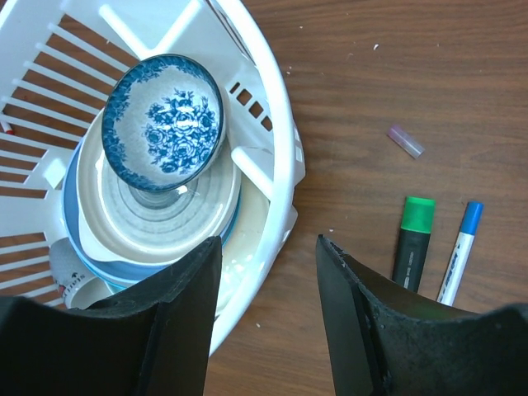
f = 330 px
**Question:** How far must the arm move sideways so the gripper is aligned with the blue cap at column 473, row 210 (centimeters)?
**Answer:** 18.9 to the right

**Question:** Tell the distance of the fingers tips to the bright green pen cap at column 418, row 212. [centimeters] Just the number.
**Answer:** 21.1

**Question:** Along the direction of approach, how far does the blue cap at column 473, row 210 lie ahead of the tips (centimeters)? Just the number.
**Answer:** 10.3

